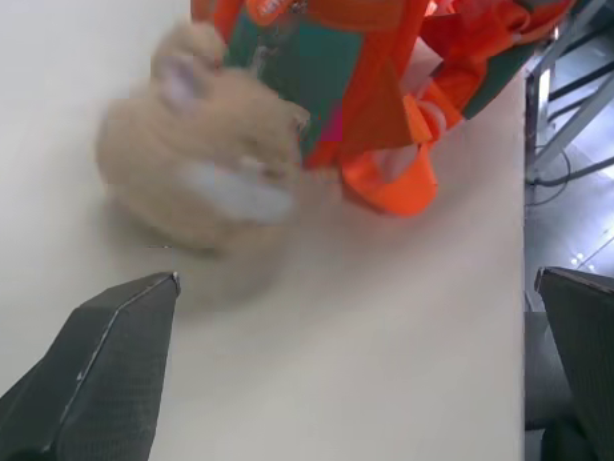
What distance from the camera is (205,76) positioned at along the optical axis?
18.9 cm

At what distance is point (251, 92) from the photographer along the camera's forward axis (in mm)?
192

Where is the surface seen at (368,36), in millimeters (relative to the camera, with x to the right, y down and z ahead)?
(23, -75, 205)

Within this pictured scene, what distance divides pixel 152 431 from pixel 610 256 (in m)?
1.42

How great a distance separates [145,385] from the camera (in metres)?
0.08

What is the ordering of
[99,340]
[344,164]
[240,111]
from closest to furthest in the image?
[99,340], [240,111], [344,164]

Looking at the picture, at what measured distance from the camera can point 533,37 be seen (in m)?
0.31

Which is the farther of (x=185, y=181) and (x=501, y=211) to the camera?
(x=501, y=211)

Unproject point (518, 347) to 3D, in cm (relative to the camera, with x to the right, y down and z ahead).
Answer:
(10.8, 6.0, 26.8)

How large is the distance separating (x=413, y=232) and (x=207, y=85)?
0.15m

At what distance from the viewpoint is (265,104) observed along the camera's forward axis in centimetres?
19.1

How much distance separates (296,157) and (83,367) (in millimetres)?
155

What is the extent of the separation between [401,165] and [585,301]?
199 millimetres

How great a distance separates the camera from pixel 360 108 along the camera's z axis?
0.24 meters

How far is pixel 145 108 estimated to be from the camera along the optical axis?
18.9 centimetres

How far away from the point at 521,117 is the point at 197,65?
10.80 inches

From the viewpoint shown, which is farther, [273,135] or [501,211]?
[501,211]

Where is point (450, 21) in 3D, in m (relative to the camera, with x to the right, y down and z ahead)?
(0.084, -0.122, 0.312)

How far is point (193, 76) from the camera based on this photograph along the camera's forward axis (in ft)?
0.62

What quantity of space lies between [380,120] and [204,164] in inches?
3.66

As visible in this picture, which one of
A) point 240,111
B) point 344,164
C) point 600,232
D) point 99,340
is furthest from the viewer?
point 600,232

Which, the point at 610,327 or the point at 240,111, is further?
the point at 240,111

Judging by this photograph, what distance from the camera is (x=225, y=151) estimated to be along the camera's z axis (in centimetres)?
19.0
